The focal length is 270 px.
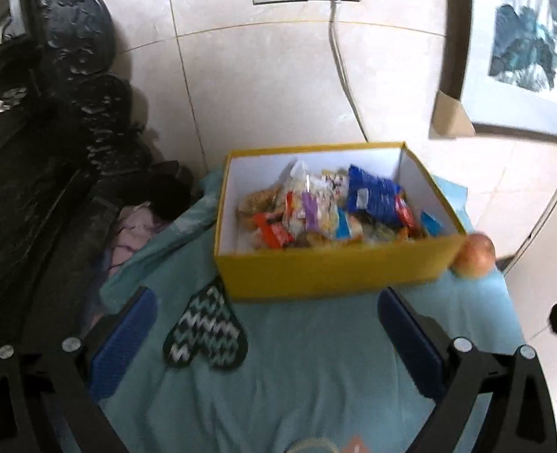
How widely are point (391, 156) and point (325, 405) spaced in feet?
1.379

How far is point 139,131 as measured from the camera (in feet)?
1.237

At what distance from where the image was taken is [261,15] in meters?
0.320

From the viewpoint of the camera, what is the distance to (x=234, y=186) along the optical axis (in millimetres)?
458

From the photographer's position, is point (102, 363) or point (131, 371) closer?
point (102, 363)

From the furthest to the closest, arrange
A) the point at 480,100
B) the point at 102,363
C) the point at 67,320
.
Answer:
the point at 480,100 → the point at 67,320 → the point at 102,363

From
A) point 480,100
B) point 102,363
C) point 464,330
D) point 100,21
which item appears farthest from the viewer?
point 480,100

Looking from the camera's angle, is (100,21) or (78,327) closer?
(100,21)

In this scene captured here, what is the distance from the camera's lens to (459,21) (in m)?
0.276

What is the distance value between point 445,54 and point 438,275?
1.290 feet

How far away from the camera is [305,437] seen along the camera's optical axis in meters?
0.252

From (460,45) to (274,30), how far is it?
12.80 inches

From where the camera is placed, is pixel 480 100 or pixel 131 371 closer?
pixel 131 371

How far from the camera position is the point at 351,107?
1.464 feet

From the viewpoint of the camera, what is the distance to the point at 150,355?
1.040 feet

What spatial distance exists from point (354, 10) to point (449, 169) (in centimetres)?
43.6

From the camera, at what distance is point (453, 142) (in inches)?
19.70

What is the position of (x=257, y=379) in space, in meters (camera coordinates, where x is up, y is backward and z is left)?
(-0.198, -0.309, 0.025)

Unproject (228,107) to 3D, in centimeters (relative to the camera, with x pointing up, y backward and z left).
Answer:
(20.8, -43.9, 8.7)

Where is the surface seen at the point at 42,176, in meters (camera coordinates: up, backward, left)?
(0.071, -0.289, 0.357)

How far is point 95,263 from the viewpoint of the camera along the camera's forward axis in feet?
1.221

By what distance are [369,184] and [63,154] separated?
0.509m

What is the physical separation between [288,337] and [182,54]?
46.3 cm
